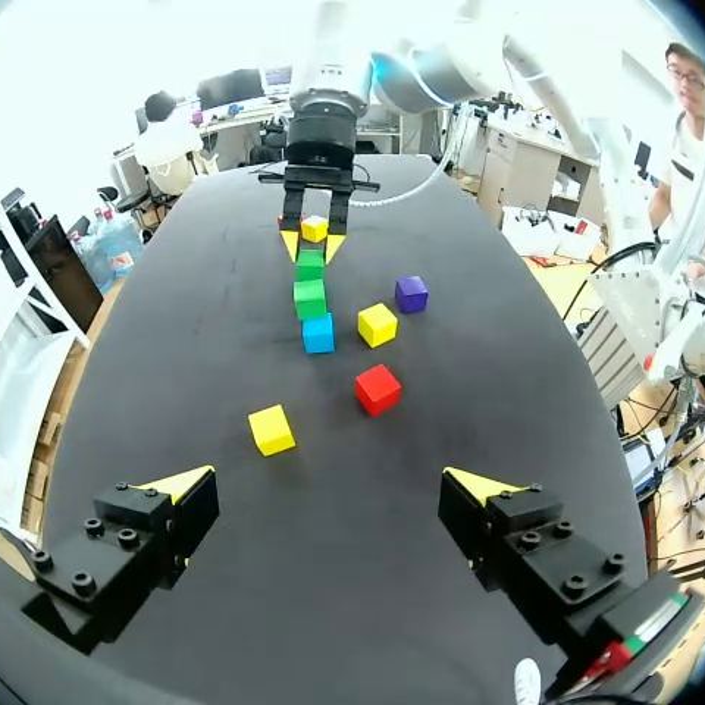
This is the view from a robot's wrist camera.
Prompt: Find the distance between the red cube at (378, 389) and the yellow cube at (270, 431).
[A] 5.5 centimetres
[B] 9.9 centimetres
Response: B

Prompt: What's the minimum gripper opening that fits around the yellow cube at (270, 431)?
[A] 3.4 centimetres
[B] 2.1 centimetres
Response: A

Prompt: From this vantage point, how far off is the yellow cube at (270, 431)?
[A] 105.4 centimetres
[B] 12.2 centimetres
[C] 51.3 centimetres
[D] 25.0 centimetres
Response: D

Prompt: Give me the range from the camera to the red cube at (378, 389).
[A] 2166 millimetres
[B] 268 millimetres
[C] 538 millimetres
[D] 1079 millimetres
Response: B

